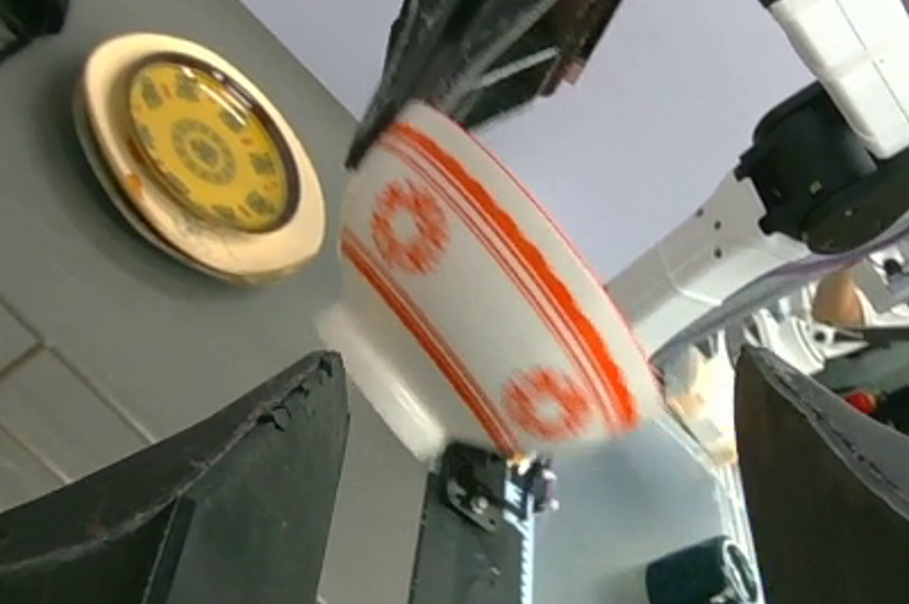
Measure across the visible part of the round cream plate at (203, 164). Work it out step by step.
Actual size ~ 19.4 cm
Edges: (106, 44), (288, 271)
Size in the image = sqrt((288 - 106)**2 + (271 - 44)**2) = 291 px
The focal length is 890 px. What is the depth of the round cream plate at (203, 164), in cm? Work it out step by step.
Depth = focal length * actual size / size in the image = 890 * 19.4 / 291 = 59.3 cm
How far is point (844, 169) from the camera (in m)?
0.53
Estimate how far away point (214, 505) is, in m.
0.09
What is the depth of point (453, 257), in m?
0.21
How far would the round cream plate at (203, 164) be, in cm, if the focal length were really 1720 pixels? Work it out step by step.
Depth = focal length * actual size / size in the image = 1720 * 19.4 / 291 = 114.7 cm
